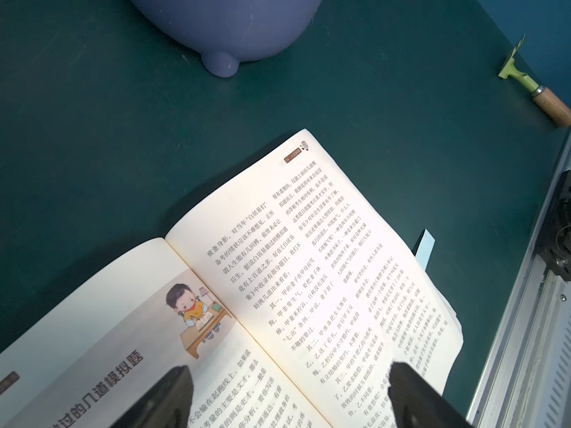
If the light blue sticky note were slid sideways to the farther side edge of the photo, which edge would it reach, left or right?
left

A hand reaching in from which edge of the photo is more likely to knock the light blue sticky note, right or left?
right

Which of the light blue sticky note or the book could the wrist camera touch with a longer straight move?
the light blue sticky note

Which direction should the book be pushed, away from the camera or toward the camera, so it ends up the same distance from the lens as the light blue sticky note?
away from the camera

